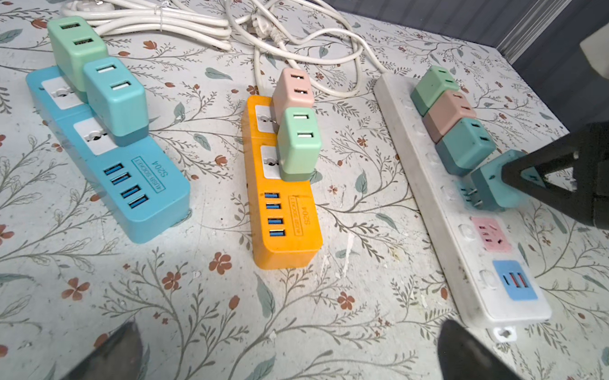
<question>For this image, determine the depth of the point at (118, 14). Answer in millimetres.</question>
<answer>302 mm</answer>
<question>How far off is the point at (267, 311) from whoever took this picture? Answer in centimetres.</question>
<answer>23.2 cm</answer>
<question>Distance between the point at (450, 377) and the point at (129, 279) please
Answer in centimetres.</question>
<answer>19.9 cm</answer>
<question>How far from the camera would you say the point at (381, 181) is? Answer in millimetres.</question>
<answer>347 mm</answer>
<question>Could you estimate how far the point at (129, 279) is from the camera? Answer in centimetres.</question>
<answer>20.9 cm</answer>
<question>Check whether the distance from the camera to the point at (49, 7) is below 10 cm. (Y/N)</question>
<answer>N</answer>
